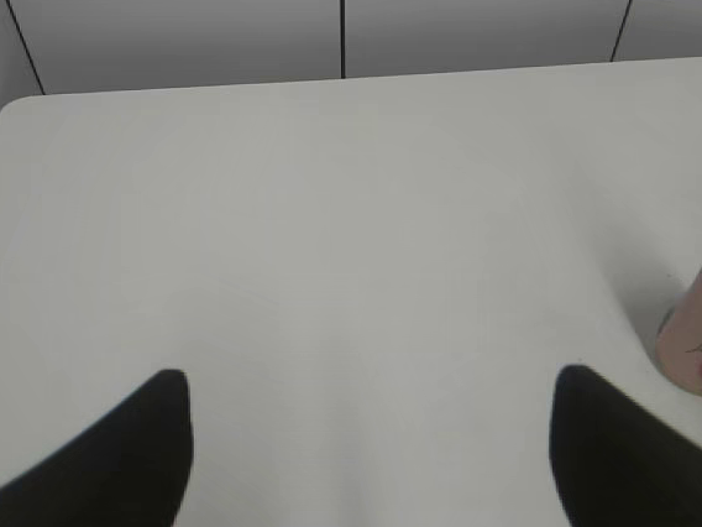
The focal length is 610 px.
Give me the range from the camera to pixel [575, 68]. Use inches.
28.6 in
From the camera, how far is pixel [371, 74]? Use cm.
79.2 cm
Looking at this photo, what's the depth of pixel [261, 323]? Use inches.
18.2 in
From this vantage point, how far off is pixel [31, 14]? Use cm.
73.6 cm
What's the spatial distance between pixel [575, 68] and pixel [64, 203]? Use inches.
23.1 in
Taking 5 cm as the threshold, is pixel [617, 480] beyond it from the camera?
yes
